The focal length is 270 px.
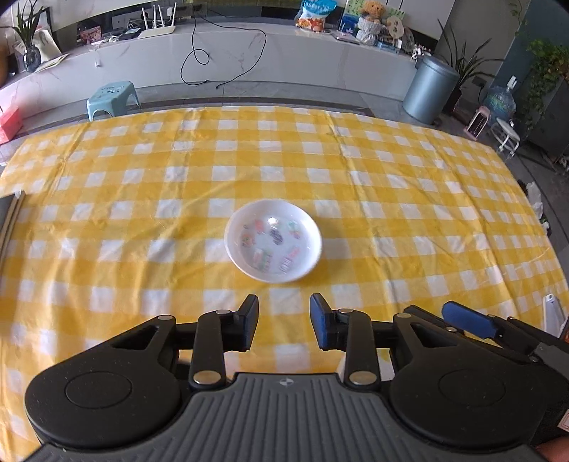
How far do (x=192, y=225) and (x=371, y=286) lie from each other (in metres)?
0.20

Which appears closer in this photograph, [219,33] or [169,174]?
[169,174]

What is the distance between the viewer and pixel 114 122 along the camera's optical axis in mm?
356

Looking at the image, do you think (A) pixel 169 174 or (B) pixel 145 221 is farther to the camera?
(A) pixel 169 174

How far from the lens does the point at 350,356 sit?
0.07 m

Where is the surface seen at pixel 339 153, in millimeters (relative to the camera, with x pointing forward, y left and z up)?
(372, -79, 123)

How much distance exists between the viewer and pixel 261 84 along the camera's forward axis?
1238mm

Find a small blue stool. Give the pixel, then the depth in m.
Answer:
[112,97], 0.820 m

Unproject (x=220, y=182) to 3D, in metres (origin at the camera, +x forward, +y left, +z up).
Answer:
(0.310, 0.079, 0.066)

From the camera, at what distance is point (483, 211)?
372 millimetres

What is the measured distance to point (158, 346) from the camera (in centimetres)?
7.0

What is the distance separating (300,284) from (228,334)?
0.539 ft

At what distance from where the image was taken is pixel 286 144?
0.36m

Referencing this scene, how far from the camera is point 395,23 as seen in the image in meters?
1.10

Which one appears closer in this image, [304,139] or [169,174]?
[169,174]

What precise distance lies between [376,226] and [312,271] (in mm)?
105

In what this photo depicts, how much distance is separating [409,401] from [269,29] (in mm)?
1486

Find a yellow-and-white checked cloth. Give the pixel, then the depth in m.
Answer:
(142, 220), 0.266 m

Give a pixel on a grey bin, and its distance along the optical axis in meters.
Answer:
[431,89], 1.143 meters

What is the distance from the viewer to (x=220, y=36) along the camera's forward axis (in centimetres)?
99.0
